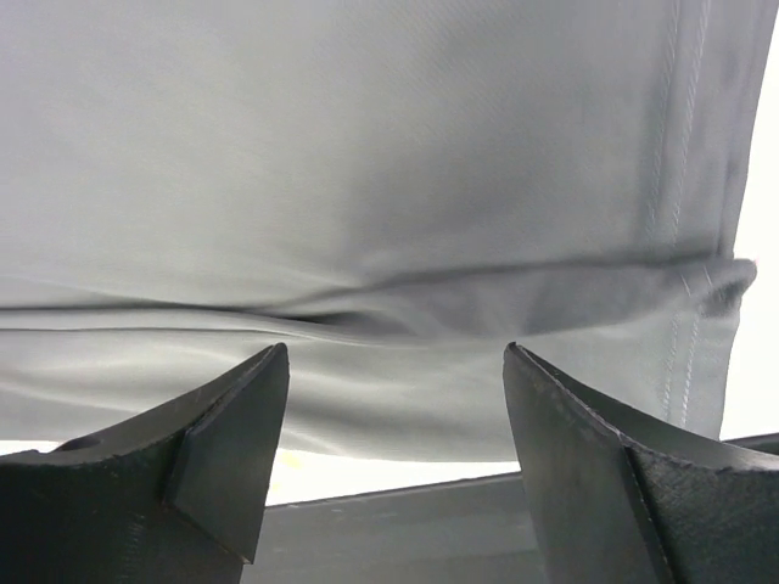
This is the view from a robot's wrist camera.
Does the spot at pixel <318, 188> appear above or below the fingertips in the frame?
above
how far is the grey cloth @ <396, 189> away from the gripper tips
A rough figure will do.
6 centimetres
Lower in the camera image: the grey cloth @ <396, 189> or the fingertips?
the fingertips
